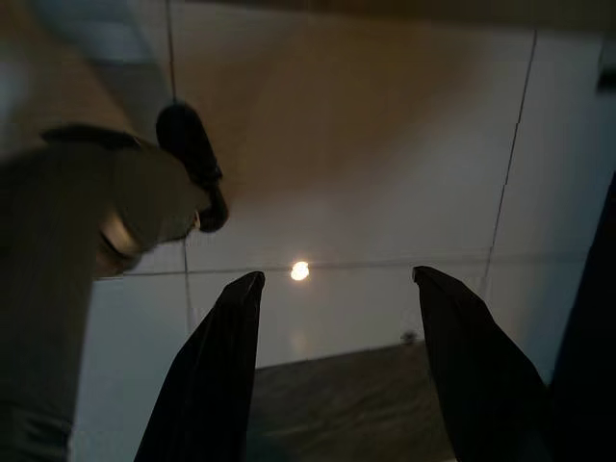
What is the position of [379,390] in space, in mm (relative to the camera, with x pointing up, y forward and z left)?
(-331, 757, -140)

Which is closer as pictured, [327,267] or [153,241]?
[153,241]

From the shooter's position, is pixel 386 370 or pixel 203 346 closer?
pixel 203 346

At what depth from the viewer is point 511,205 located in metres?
0.693

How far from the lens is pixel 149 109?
531 mm

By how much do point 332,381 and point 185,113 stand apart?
1.749 ft

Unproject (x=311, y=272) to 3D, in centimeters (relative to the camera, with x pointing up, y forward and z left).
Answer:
(-8.8, 65.2, -0.6)

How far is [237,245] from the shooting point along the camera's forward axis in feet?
2.020

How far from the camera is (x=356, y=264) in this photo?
0.661 metres

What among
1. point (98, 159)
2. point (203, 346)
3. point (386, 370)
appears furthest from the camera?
point (386, 370)

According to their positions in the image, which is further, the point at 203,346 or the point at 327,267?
the point at 327,267

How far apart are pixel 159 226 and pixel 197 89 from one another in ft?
1.100

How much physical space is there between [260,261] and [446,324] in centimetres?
55.9

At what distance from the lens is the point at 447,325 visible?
0.085m

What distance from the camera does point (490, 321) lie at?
0.081 metres

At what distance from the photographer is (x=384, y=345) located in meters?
0.718

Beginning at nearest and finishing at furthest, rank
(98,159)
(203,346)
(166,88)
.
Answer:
(203,346)
(98,159)
(166,88)

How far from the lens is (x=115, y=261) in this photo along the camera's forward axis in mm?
225

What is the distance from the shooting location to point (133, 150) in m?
0.248

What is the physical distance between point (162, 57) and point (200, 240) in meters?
0.260

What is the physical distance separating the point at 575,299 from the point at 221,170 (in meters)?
0.731

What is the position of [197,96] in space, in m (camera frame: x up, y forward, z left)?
(0.167, 0.538, 0.150)

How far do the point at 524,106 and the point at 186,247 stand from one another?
1.923ft
